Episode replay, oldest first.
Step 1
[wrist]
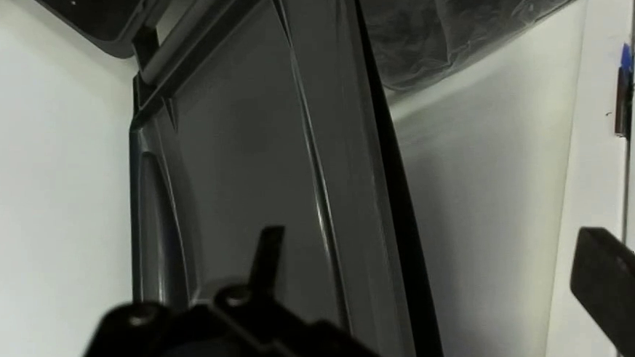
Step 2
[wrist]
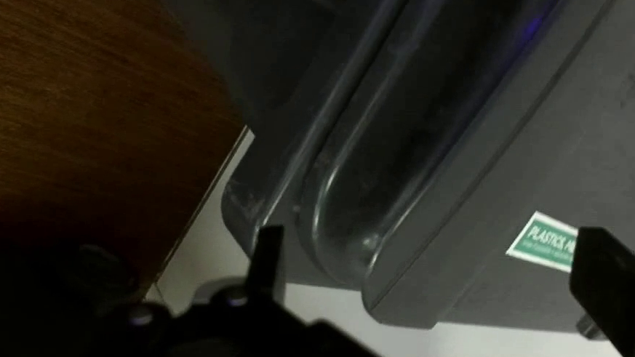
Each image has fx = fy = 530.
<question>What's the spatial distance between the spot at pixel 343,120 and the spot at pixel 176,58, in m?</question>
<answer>0.875 m</answer>
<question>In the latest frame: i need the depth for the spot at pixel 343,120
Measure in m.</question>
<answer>0.253 m</answer>
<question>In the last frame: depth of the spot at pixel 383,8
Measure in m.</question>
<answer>0.236 m</answer>
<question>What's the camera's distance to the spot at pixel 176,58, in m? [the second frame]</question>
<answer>1.053 m</answer>
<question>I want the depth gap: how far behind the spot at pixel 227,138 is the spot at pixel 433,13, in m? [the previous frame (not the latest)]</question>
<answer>0.161 m</answer>
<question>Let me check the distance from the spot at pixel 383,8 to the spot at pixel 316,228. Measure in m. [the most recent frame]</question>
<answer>0.108 m</answer>
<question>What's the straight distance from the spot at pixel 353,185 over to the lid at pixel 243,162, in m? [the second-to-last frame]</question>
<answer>0.192 m</answer>
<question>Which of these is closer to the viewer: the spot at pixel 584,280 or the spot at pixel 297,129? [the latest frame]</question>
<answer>The spot at pixel 584,280</answer>
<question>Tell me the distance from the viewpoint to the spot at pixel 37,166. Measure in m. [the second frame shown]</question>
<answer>1.022 m</answer>
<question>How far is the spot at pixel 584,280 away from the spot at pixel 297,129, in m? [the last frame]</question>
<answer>0.146 m</answer>
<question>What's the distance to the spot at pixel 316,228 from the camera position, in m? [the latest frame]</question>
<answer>0.264 m</answer>
